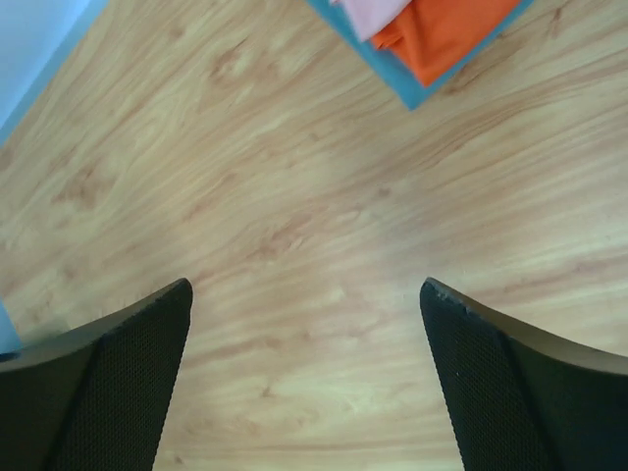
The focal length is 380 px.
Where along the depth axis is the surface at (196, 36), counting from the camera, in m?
About 0.390 metres
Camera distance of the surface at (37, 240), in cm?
About 65.1 centimetres
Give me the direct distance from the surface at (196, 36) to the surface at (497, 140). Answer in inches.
About 12.2 inches
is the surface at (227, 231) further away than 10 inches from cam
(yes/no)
Yes
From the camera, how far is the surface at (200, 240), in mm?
About 459 millimetres
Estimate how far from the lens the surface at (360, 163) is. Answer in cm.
About 33.9 centimetres
